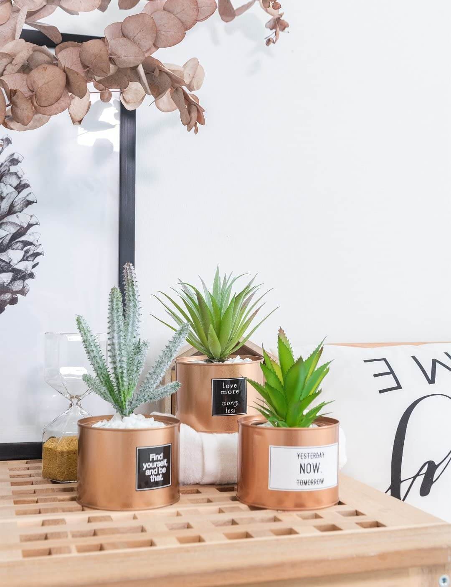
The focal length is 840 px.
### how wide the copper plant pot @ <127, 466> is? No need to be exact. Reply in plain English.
The physical width of the copper plant pot @ <127, 466> comes out to 9 cm.

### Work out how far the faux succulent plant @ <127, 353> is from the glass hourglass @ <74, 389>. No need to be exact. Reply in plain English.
The direct distance between the faux succulent plant @ <127, 353> and the glass hourglass @ <74, 389> works out to 14 cm.

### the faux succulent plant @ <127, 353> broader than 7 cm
yes

